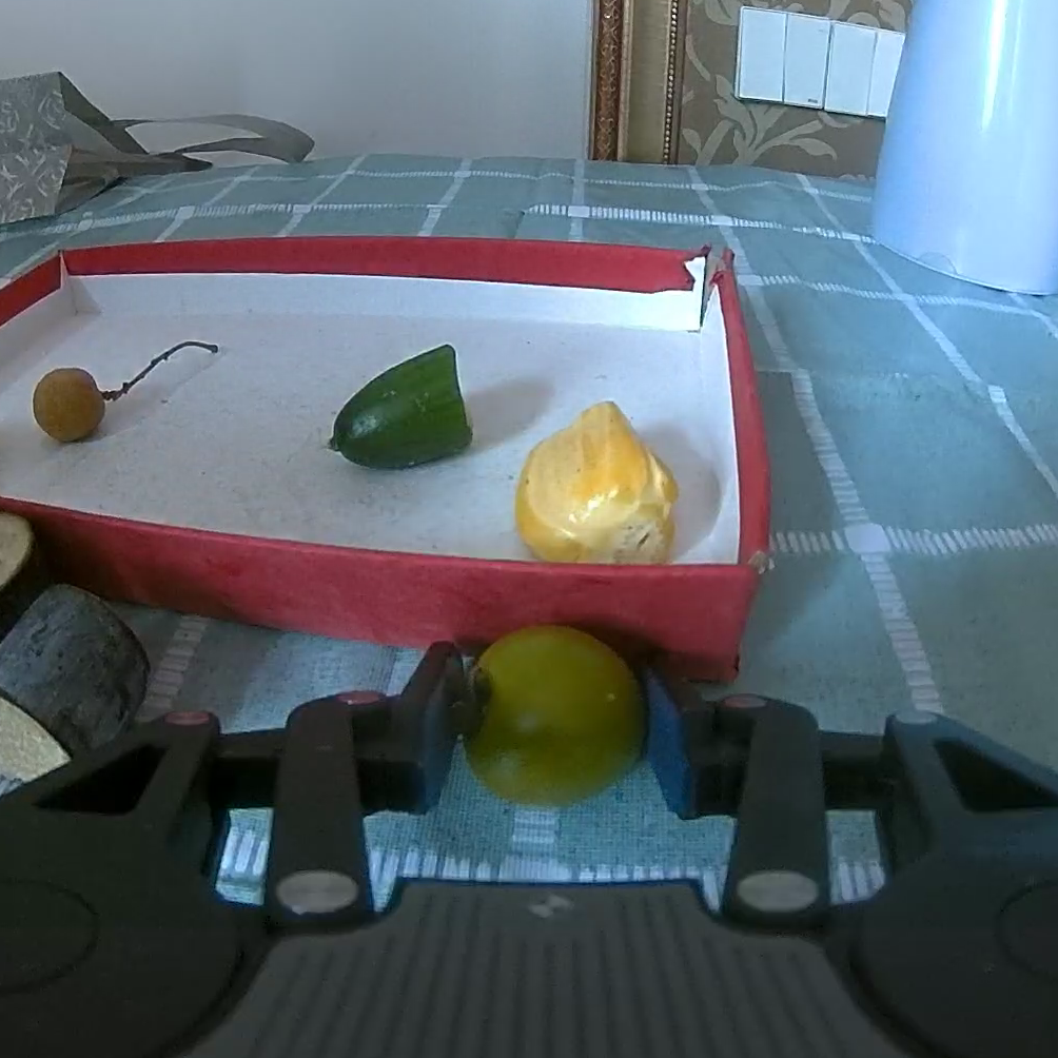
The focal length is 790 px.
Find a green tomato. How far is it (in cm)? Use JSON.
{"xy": [555, 713], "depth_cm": 12.1}
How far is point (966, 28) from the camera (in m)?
0.369
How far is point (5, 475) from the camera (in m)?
0.228
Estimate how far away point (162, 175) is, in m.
0.637
